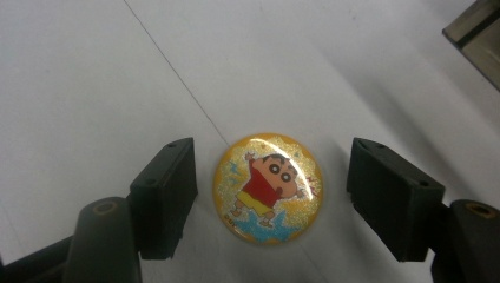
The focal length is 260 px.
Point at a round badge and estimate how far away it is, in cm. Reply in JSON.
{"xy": [268, 182], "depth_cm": 10.1}
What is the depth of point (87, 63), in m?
0.121
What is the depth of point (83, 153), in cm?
11.1
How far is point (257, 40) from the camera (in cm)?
12.3
